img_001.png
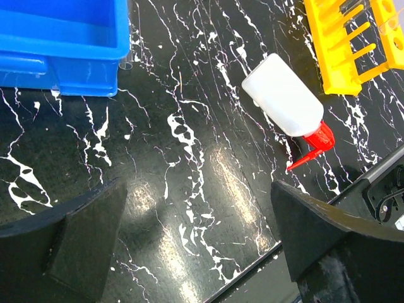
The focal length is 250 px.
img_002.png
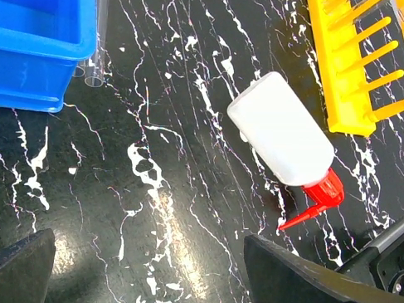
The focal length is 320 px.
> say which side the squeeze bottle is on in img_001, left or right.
right
